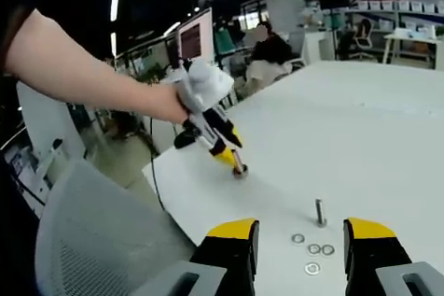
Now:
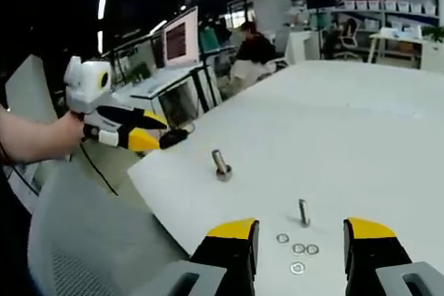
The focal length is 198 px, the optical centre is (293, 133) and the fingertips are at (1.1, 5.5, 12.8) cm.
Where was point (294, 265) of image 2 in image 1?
[309, 265]
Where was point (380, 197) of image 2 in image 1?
[393, 197]
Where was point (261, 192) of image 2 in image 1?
[277, 192]
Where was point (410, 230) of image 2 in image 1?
[420, 231]
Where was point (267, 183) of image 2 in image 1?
[283, 183]
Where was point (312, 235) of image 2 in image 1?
[328, 235]
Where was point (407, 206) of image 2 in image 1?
[418, 207]
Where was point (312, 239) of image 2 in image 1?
[327, 239]
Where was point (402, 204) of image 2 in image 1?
[414, 205]
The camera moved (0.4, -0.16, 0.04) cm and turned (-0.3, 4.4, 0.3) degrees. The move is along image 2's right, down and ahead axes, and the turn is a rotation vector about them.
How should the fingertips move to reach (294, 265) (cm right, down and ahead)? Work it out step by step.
Same point in image 1: (309, 265)
Lens distortion: too large to triangulate
Depth by eye ≈ 23.4 cm
Right of the camera ≈ 0.2 cm
Down from the camera ≈ 18.7 cm
Offset = (right, down, depth) - fingertips = (0.2, 18.7, 23.4) - (1.1, 5.5, 12.8) = (-0.9, 13.2, 10.6) cm
Would closing now pinch that exact spot? no
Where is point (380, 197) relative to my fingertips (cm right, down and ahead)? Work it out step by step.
Same point in image 1: (393, 197)
Lens distortion: too large to triangulate
Depth by eye ≈ 31.2 cm
Right of the camera ≈ 15.3 cm
Down from the camera ≈ 11.3 cm
Offset = (right, down, depth) - fingertips = (15.3, 11.3, 31.2) - (1.1, 5.5, 12.8) = (14.2, 5.8, 18.4) cm
Would closing now pinch that exact spot? no
